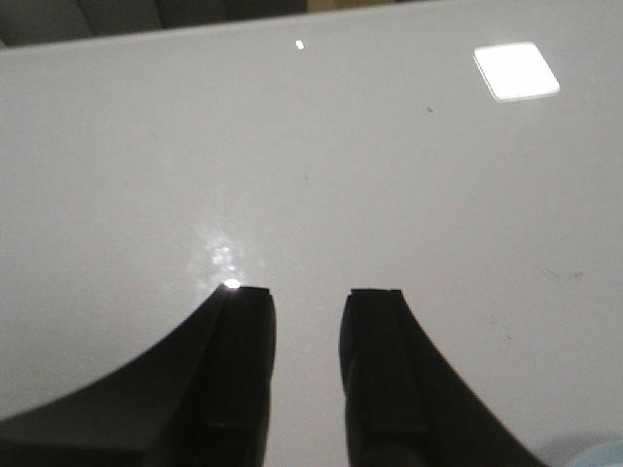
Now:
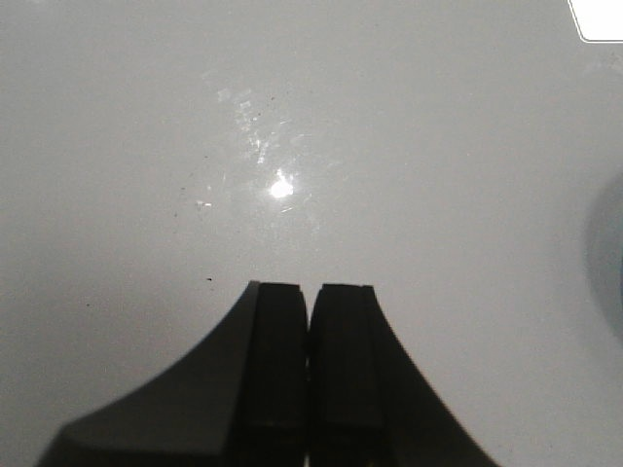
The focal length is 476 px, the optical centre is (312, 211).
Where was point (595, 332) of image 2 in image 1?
out of view
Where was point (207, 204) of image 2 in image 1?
out of view
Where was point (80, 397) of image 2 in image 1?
out of view
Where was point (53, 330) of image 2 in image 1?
out of view
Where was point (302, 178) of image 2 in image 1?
out of view
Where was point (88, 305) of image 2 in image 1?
out of view
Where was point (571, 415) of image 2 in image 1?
out of view
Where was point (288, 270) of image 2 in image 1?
out of view
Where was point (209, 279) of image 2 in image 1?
out of view
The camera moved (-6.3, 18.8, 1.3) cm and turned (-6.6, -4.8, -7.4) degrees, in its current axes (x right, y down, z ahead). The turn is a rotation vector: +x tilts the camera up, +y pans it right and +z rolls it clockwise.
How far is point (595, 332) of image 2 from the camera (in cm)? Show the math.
Match in image 1: out of view, so can't triangulate
Depth by eye ≈ 28.3 cm
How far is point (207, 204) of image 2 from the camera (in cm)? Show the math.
Match in image 1: out of view, so can't triangulate
Depth by eye ≈ 32.5 cm
